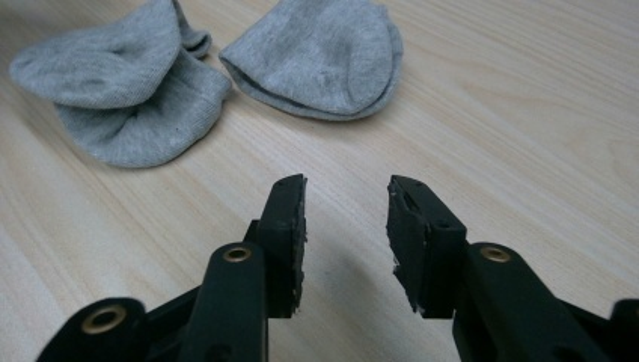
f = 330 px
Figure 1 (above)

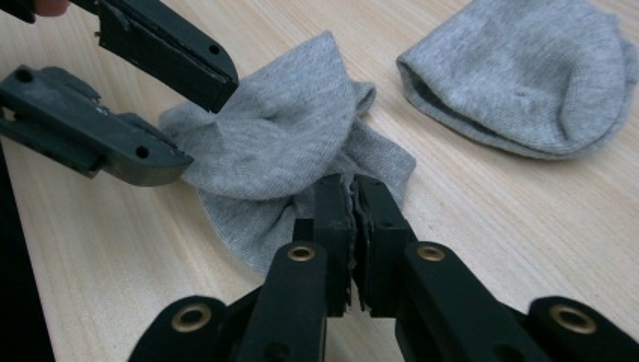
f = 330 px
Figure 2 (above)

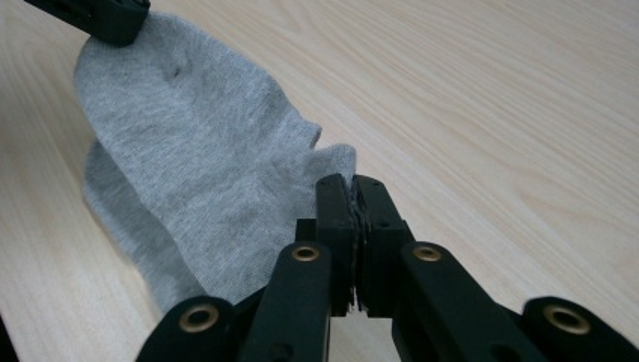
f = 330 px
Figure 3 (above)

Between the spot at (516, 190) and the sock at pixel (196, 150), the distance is 7 inches.
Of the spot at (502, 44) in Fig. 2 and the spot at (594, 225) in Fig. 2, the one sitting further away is the spot at (502, 44) in Fig. 2.
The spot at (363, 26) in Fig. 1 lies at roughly 6 inches from the camera.
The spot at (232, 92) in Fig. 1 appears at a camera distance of 7 inches.
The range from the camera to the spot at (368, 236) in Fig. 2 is 3 inches.
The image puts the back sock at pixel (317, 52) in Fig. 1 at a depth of 7 inches.
